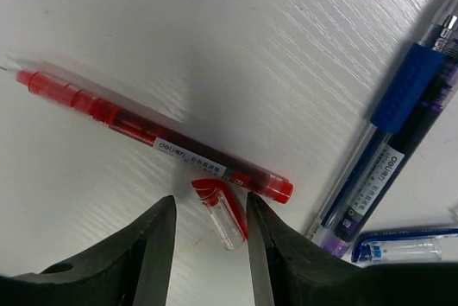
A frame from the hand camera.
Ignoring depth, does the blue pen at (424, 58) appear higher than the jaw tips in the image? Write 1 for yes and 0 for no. 1
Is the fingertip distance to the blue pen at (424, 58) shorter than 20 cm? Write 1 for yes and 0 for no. 1
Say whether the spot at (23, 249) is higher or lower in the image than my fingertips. lower
